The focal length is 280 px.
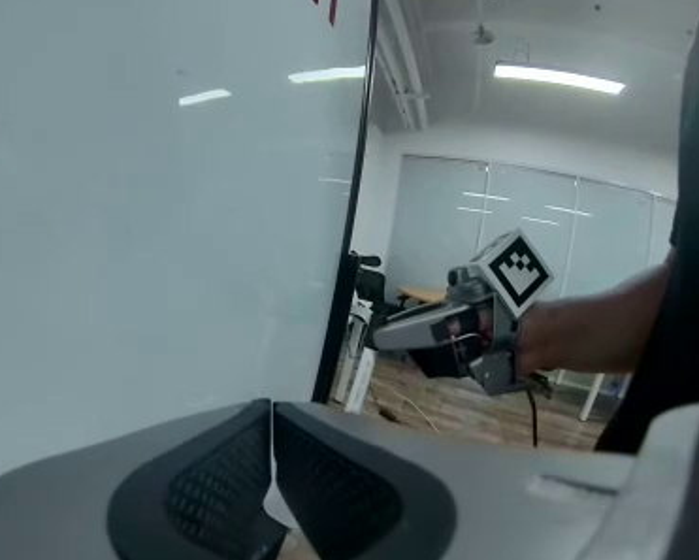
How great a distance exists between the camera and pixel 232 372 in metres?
0.19

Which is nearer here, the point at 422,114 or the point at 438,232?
the point at 422,114

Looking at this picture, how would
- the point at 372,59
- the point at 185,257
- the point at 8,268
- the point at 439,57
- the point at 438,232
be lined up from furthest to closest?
the point at 438,232 > the point at 439,57 > the point at 372,59 > the point at 185,257 > the point at 8,268

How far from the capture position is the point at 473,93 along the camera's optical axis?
9.918ft

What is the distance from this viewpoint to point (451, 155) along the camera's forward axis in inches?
135.44

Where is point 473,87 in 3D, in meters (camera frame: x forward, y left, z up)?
(2.931, -1.546, 2.126)

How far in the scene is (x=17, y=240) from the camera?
0.05m

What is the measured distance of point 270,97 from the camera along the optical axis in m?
0.16

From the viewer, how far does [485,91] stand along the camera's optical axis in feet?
9.95

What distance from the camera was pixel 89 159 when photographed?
0.218 feet

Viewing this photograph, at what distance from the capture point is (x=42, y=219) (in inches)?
2.19

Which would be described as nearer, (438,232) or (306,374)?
(306,374)

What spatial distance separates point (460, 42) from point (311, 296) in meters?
3.20

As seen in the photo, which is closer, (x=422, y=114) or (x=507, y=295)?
(x=507, y=295)

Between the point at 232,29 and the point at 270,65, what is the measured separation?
0.04m

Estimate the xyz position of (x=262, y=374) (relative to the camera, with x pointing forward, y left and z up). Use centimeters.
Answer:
(23.3, 7.2, -8.3)

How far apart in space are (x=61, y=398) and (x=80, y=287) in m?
0.05

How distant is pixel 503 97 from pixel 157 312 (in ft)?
13.80

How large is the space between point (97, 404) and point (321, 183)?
242 mm

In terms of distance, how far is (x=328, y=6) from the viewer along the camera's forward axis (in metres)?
0.20

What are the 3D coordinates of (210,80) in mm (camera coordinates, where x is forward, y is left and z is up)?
(109, 63, 100)

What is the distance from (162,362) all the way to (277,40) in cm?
21.5

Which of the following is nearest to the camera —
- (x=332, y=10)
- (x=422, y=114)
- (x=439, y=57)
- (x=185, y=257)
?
(x=185, y=257)
